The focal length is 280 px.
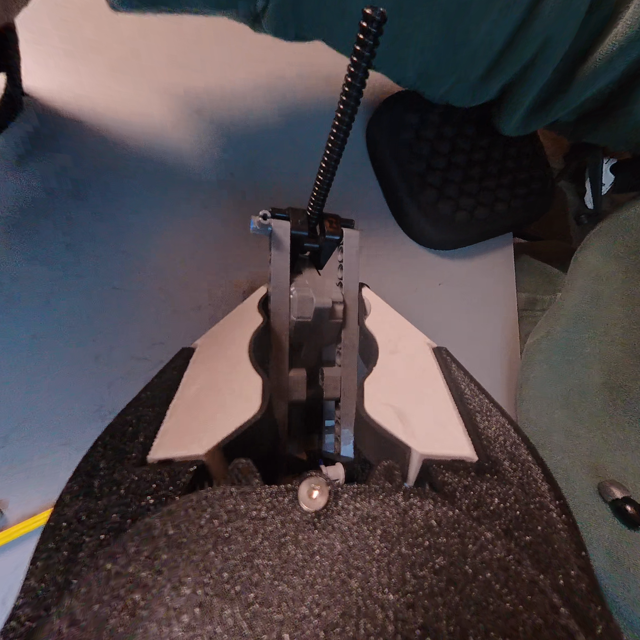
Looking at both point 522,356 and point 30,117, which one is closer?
point 30,117

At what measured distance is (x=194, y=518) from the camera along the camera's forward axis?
0.160ft

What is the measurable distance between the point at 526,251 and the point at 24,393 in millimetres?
386

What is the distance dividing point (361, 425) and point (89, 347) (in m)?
0.13

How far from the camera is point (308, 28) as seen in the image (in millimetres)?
138

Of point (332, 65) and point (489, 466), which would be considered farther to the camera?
point (332, 65)

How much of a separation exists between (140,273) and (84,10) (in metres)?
0.15

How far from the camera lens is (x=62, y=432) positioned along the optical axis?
0.12 metres

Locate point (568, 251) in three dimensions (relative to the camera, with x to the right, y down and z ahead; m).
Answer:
(0.271, -0.075, 0.301)

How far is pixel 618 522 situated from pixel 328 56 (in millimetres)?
360

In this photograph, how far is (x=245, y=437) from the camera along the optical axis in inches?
2.65

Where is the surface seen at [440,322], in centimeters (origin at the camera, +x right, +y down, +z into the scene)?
(9.0, 0.2, 20.8)

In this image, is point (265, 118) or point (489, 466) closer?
point (489, 466)

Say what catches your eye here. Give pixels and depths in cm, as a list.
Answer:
- pale table [134,202]: 14.8 cm
- black ribbed flexible rod [342,113]: 9.1 cm
- teal sleeve [455,42]: 14.9 cm
- grey toy-brick assembly [312,331]: 12.0 cm

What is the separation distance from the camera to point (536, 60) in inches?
6.48

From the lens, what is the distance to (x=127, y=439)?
0.07 m

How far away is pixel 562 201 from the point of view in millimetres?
386

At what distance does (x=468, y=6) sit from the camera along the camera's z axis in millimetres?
134
